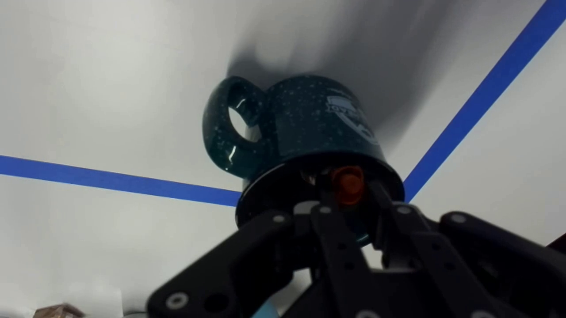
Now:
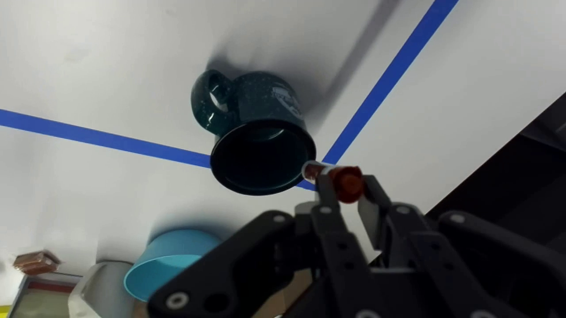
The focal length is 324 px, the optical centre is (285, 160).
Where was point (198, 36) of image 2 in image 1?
[213, 32]
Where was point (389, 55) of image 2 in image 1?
[507, 35]
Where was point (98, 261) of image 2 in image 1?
[126, 313]
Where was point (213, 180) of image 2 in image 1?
hidden
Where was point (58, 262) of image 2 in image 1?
[81, 315]
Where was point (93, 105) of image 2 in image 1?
[87, 138]
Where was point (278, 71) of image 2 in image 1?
[332, 73]
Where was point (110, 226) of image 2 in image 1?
[132, 277]
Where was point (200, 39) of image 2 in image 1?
[217, 35]
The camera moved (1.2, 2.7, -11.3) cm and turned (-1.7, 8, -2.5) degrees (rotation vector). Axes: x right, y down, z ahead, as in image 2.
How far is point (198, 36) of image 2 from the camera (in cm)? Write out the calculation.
In image 1: (213, 32)
Lens distortion: small
Without the rotation = (213, 32) rotated by (1.7, -8, 2.5) degrees = (169, 11)
Parallax in x = 169 - 198 = -29 px
Pixels from centre = 169 - 285 = -116 px
Depth = (focal length × move right - pixels from centre × move ahead) / parallax = (324 × 1.2 - (-116) × (-11.3)) / (-29) = (388.8 - 1310.8) / (-29) = -922 / (-29) = 31.8 cm
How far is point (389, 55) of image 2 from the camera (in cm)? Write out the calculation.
In image 1: (507, 35)
Lens distortion: small
Without the rotation = (507, 35) rotated by (1.7, -8, 2.5) degrees = (453, 43)
Parallax in x = 453 - 389 = 64 px
Pixels from centre = 453 - 285 = 168 px
Depth = (focal length × move right - pixels from centre × move ahead) / parallax = (324 × 1.2 - 168 × (-11.3)) / 64 = (388.8 - (-1898.4)) / 64 = 2287.2 / 64 = 35.7 cm
